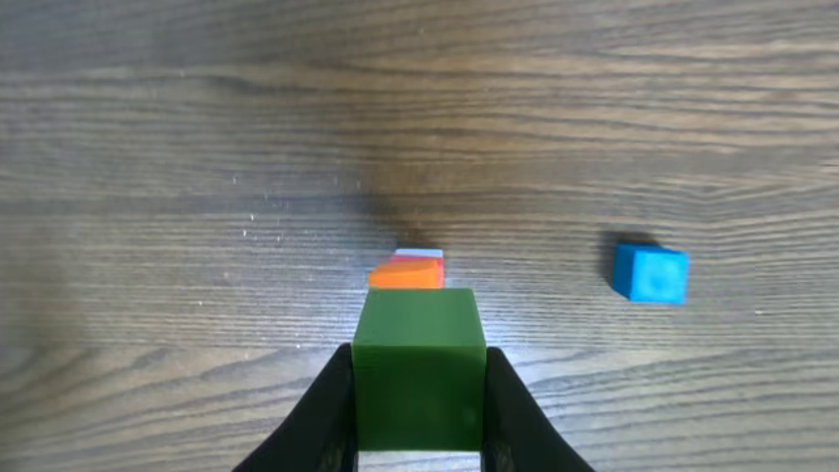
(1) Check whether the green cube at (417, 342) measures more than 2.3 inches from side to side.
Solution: No.
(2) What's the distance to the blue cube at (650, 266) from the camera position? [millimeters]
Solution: 211 millimeters.
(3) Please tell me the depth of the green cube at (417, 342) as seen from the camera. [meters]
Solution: 0.08 meters.
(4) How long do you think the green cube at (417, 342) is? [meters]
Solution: 0.04 meters.
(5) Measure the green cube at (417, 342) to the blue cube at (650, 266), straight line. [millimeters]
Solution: 171 millimeters.
